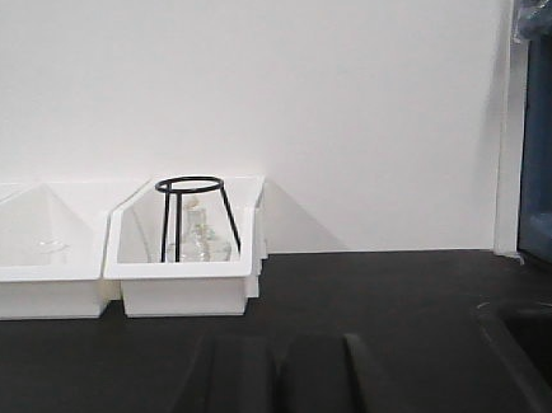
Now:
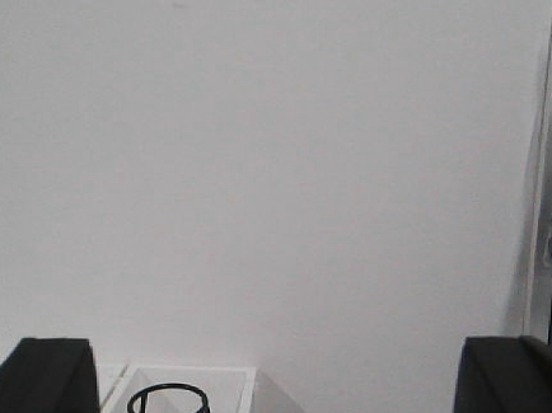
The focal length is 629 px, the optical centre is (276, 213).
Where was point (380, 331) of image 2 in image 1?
[375, 134]
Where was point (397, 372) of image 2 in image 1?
[391, 173]
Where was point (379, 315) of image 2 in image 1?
[373, 120]
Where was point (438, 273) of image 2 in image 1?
[424, 76]
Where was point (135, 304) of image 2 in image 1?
[154, 123]
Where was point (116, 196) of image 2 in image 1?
[131, 20]
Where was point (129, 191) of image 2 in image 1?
[142, 15]
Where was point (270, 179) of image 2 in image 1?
out of view
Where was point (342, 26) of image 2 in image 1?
out of view
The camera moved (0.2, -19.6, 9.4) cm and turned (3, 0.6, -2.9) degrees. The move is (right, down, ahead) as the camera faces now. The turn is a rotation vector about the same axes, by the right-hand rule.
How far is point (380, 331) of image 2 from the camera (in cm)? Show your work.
Same point in image 1: (375, 134)
Lens distortion: small
With the camera's turn undone = (375, 134) rotated by (-3, -0.6, 2.9) degrees = (371, 172)
Disparity in y = 172 - 331 = -159 px
Pixels from centre = 172 - 213 = -41 px
Depth = (focal length * move down - pixels from centre * move ahead) / disparity = (629 * (-19.6) - (-41) * 9.4) / (-159) = (-12328.4 - (-385.4)) / (-159) = -11943 / (-159) = 75.1 cm
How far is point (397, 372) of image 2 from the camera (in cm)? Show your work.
Same point in image 1: (391, 173)
Lens distortion: small
With the camera's turn undone = (391, 173) rotated by (-3, -0.6, 2.9) degrees = (385, 212)
Disparity in y = 212 - 372 = -160 px
Pixels from centre = 212 - 213 = -1 px
Depth = (focal length * move down - pixels from centre * move ahead) / disparity = (629 * (-19.6) - (-1) * 9.4) / (-160) = (-12328.4 - (-9.4)) / (-160) = -12319 / (-160) = 77.0 cm
